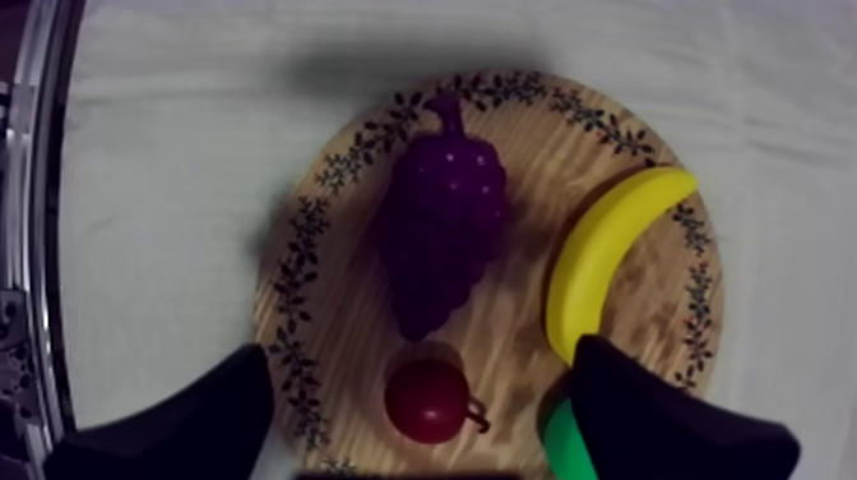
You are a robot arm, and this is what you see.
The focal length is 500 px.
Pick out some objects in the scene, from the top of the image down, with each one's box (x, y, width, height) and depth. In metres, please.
- round wooden board: [255, 70, 468, 407], 0.284 m
- purple grape bunch: [380, 93, 129, 249], 0.253 m
- yellow banana: [546, 167, 150, 198], 0.282 m
- red cherry: [385, 360, 103, 84], 0.258 m
- green plastic object: [543, 400, 54, 80], 0.271 m

